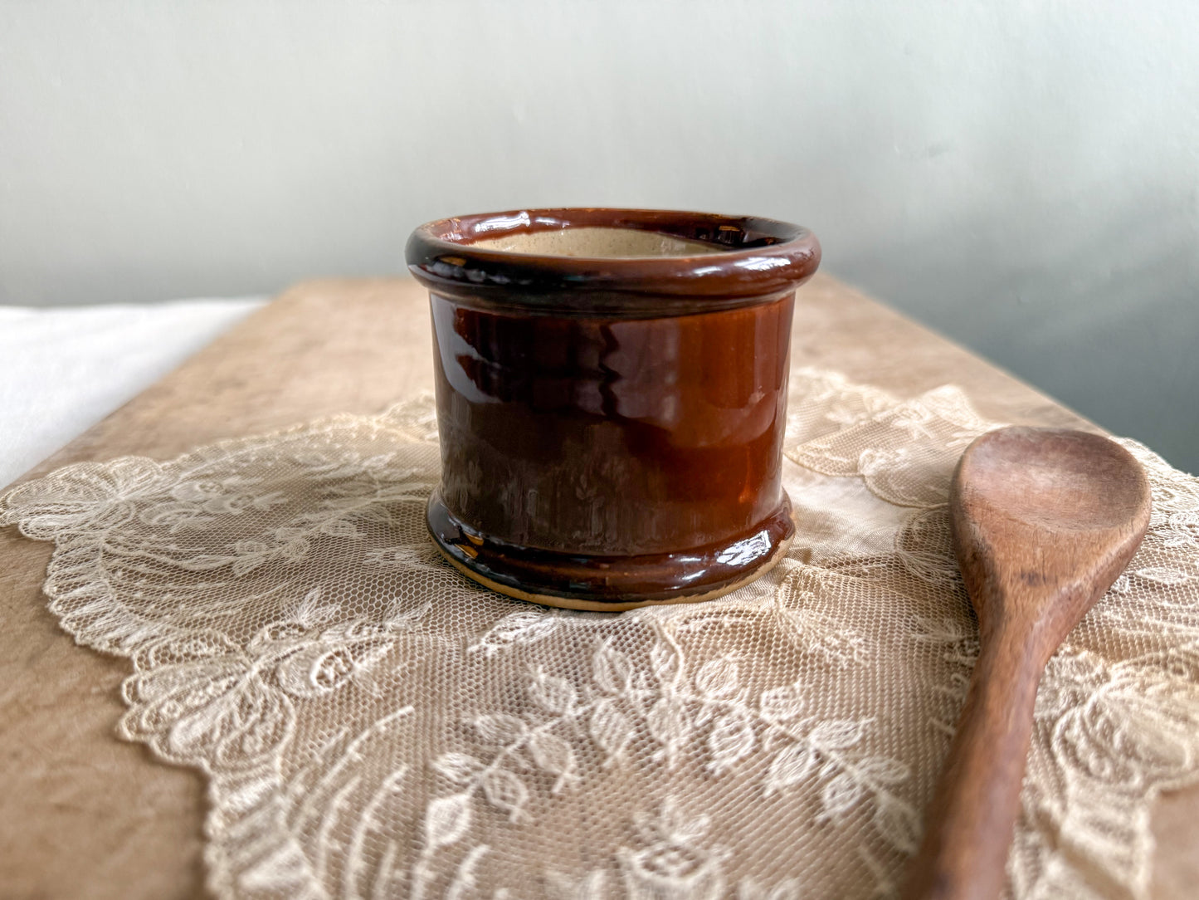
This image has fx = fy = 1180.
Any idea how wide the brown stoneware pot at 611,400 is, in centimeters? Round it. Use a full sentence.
Edge to edge, the brown stoneware pot at 611,400 spans 9 cm.
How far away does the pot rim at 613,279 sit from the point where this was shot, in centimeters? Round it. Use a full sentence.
The distance from the camera to the pot rim at 613,279 is 24 cm.
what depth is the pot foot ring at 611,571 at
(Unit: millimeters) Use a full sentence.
In camera coordinates, the pot foot ring at 611,571 has a depth of 276 mm.
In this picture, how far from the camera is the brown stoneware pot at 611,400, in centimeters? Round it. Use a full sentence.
From the lens, the brown stoneware pot at 611,400 is about 26 cm away.
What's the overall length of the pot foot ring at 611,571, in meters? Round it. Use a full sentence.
The maximum extent of the pot foot ring at 611,571 is roughly 0.08 m.
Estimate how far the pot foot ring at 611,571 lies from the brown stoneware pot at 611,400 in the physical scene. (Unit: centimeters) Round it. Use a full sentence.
The distance of the brown stoneware pot at 611,400 from the pot foot ring at 611,571 is about 4 cm.
